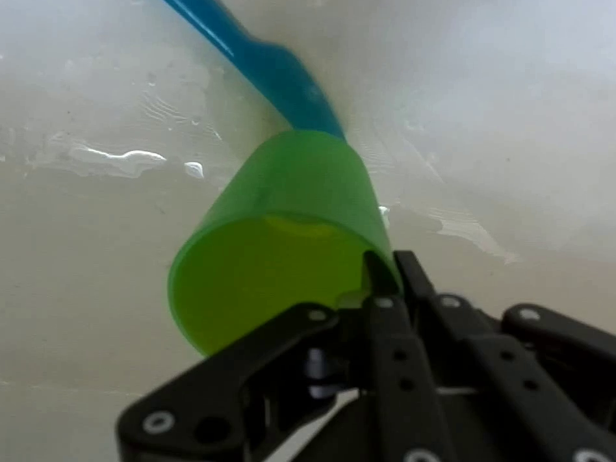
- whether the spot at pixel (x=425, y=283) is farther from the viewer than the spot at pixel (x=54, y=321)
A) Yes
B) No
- B
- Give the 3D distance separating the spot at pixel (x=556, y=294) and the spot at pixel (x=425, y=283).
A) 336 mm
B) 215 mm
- B
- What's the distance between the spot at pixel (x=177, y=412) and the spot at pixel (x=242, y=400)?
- 13 mm
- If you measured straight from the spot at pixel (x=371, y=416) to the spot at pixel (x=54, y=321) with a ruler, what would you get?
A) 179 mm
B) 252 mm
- B
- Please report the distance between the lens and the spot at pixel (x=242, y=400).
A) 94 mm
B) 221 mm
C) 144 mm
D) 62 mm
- A
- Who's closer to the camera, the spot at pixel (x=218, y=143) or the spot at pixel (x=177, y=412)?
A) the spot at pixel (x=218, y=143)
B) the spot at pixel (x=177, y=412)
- B
